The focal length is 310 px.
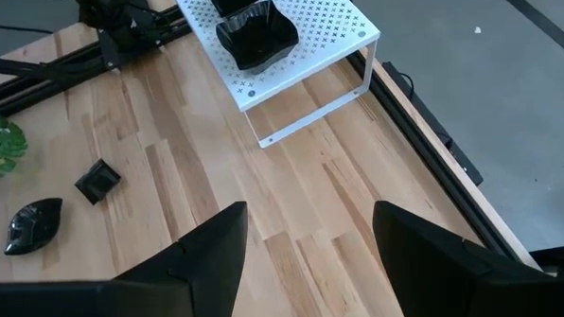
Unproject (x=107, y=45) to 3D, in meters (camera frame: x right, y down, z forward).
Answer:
(-0.366, -0.235, 0.641)

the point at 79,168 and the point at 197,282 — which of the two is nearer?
the point at 197,282

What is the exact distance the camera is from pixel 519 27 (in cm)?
153.2

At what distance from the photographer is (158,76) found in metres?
0.624

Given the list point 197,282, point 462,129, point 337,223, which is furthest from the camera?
point 462,129

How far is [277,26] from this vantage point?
406 millimetres

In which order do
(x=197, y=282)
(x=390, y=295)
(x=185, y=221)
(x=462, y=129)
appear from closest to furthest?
(x=197, y=282), (x=390, y=295), (x=185, y=221), (x=462, y=129)

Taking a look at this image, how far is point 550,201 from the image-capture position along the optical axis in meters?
1.191

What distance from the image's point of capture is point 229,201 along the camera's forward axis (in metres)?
0.495

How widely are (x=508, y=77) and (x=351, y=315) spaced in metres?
1.547

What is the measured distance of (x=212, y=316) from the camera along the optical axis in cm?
7.0

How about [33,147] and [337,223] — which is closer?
[337,223]

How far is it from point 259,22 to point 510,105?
1439 mm

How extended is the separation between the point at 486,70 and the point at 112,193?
5.469 ft

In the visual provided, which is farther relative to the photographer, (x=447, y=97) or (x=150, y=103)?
(x=447, y=97)

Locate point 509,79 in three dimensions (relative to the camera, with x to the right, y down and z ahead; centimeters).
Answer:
(107.9, -37.2, 142.8)

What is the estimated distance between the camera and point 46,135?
0.605 meters

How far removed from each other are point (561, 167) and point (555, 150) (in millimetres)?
73

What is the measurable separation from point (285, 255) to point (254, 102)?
8.81 inches

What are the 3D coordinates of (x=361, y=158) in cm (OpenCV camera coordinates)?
(12.7, 0.0, 49.0)

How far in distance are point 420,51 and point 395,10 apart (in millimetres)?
317

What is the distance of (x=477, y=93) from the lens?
56.16 inches

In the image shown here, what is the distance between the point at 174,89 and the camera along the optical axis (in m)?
0.605
